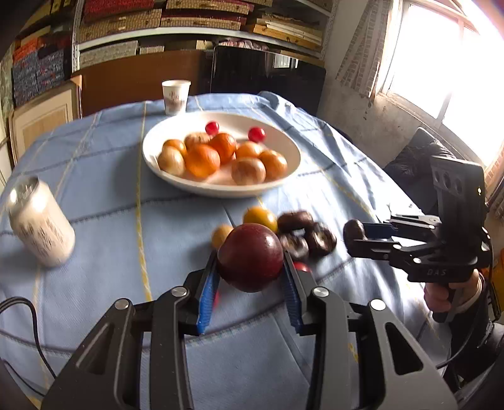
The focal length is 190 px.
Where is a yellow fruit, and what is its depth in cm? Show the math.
Location: (260, 215)
Edge pixels: (245, 212), (276, 222)
Apparent size = √((276 − 245)² + (222 − 212)²) = 33 px
Actual size ≈ 3.3 cm
Distance from the camera = focal length × actual size / apparent size = 190 × 3.3 / 33 = 19.0 cm
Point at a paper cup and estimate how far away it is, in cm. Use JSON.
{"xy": [175, 90], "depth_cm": 36.9}
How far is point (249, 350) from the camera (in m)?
0.13
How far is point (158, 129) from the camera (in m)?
0.29
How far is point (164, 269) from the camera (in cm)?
16.8
